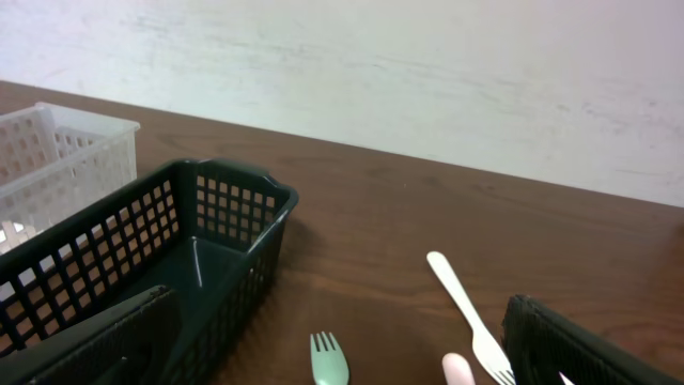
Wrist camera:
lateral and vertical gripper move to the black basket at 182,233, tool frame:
15.5 centimeters to the left, then 10.7 centimeters down
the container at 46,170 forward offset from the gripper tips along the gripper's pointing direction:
17.0 centimeters
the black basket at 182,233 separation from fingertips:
28.7 centimeters
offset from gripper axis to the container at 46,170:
22.3 centimeters to the left, then 2.3 centimeters down
